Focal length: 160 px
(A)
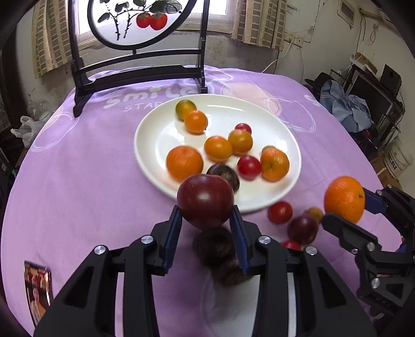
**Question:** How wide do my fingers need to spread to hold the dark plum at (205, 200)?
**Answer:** 0.039 m

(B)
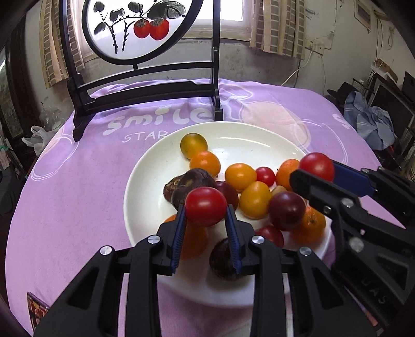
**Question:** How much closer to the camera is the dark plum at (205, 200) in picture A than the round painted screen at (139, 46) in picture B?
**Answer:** 0.126 m

